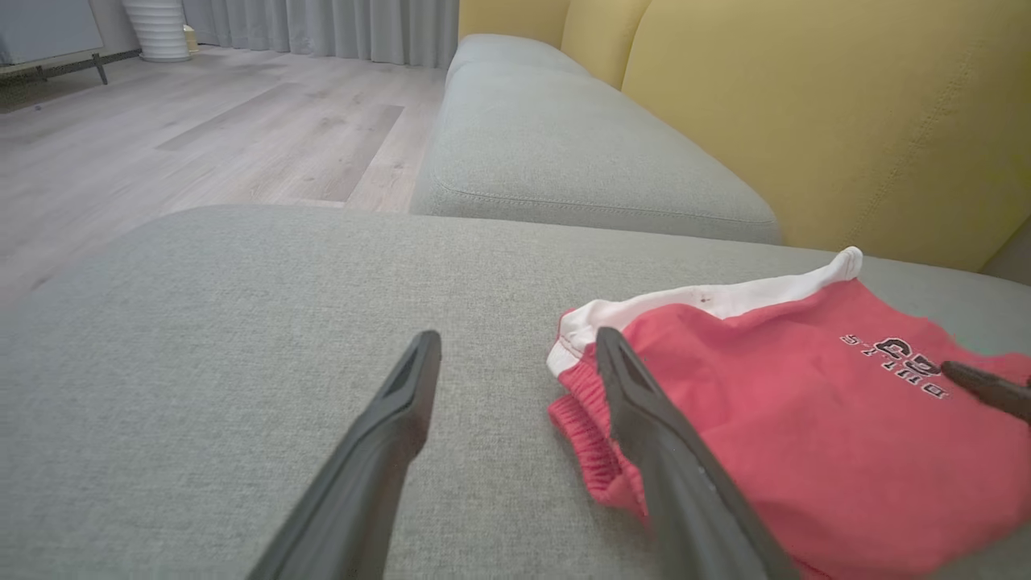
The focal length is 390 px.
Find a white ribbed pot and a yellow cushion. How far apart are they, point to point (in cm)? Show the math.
White ribbed pot: pixel (148, 25), depth ~ 222.4 cm
Yellow cushion: pixel (854, 101), depth ~ 53.3 cm
Difference across the image ~ 305.6 cm
Depth difference = 222.4 - 53.3 = 169.1 cm
Total distance = sqrt(difference across the image**2 + depth difference**2) = sqrt(305.6**2 + 169.1**2) = 349.3 cm
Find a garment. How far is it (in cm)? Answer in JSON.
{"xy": [731, 339], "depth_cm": 22.0}
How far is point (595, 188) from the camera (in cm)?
53.9
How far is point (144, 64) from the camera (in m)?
2.226
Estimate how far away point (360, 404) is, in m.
0.185
